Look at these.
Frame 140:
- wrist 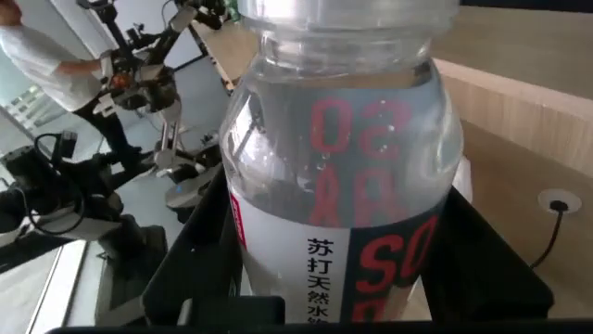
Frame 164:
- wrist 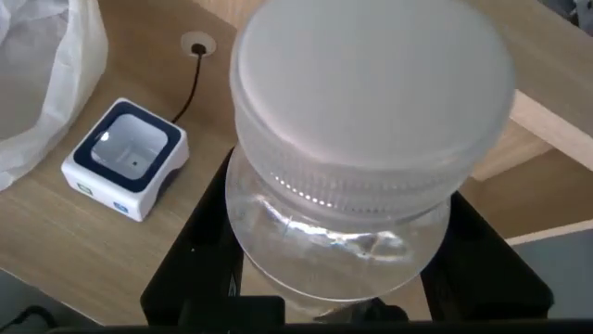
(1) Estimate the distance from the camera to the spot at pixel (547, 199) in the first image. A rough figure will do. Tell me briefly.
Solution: The depth is 548 mm.
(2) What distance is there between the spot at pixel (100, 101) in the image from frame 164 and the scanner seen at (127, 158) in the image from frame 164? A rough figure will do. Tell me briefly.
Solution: Close to 123 mm.
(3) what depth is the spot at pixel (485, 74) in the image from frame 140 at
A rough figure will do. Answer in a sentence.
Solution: The spot at pixel (485, 74) in the image from frame 140 sits about 446 mm away.
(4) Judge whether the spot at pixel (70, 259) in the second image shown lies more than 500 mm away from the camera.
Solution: No
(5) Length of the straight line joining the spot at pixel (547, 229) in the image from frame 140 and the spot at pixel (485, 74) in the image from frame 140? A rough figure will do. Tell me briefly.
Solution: 289 mm or so.
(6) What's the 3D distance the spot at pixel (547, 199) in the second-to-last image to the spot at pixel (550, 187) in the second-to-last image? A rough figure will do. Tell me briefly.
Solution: Best guess: 28 mm.
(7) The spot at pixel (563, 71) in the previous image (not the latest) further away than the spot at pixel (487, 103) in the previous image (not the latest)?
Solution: No
